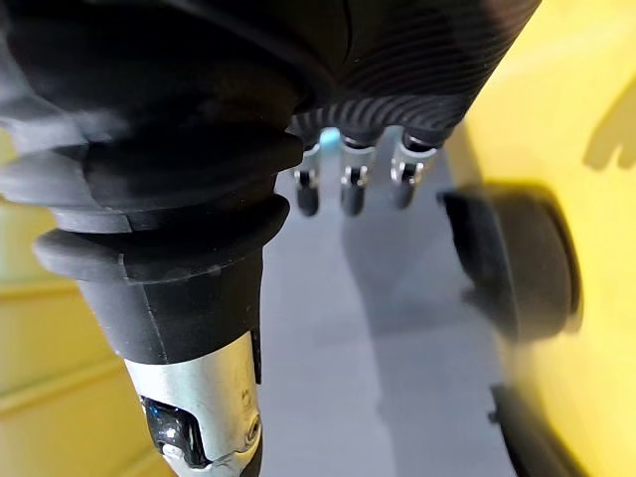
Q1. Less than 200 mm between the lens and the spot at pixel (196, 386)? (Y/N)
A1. Y

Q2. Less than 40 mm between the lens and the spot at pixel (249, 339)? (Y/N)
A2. N

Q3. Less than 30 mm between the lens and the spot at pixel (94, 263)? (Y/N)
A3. N

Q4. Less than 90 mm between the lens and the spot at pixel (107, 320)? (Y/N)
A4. Y

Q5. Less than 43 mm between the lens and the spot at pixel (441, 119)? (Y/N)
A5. N

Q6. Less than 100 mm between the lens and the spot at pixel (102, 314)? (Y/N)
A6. Y

